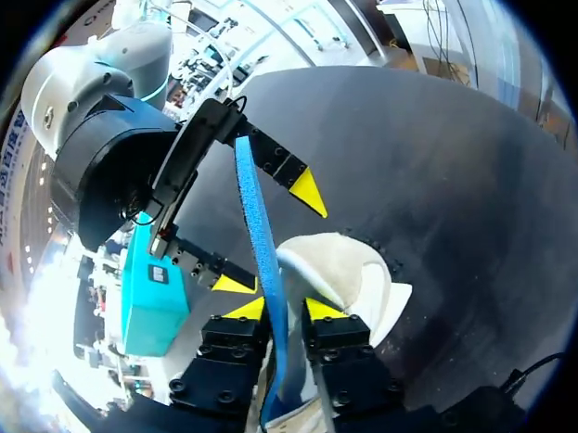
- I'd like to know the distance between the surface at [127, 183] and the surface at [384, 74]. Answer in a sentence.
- That's roughly 38.7 centimeters.
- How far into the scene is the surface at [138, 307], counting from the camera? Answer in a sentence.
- I'd say 27.5 centimeters.
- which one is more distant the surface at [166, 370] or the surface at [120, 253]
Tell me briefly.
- Probably the surface at [120, 253].
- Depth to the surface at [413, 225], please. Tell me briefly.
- About 16.6 centimeters.
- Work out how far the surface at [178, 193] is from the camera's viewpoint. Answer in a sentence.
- It's 11.4 centimeters away.
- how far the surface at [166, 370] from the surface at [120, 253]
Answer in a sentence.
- That's roughly 467.6 centimeters.
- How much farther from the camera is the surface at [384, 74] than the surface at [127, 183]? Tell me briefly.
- Around 18.0 centimeters deeper.
